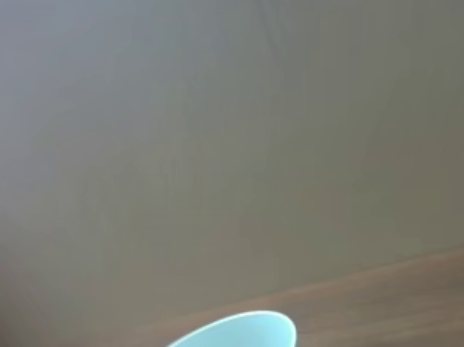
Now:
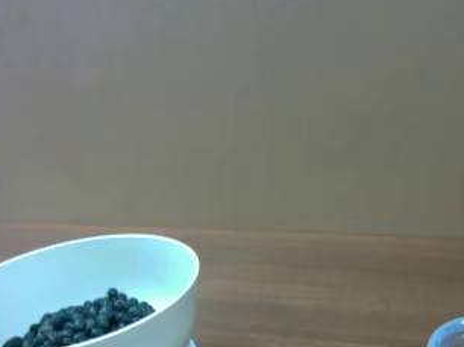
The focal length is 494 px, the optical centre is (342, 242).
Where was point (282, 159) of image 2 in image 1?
[350, 202]
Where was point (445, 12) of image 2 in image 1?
[459, 17]
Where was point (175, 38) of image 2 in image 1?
[225, 127]
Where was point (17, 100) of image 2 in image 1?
[115, 222]
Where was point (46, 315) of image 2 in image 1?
out of view
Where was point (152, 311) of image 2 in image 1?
out of view
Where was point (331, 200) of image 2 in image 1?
[406, 226]
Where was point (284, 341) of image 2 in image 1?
out of view
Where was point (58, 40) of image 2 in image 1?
[133, 161]
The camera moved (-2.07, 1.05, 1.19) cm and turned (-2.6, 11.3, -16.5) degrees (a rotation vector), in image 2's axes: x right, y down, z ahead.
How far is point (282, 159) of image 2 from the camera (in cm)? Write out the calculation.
Same point in image 1: (350, 202)
Lens distortion: small
Without the rotation = (350, 202) rotated by (2.6, -11.3, 16.5) degrees = (267, 169)
Shift in x = 267 - 282 = -15 px
Pixels from centre = 267 - 342 = -75 px
Depth = (focal length × move right - pixels from centre × move ahead) / shift = (494 × (-2.07) - (-75) × 1.19) / (-15) = (-1022.58 - (-89.25)) / (-15) = -933.33 / (-15) = 62.2 cm
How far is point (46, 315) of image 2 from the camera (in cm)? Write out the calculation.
Same point in image 1: out of view, so can't triangulate
Depth ≈ 38.0 cm
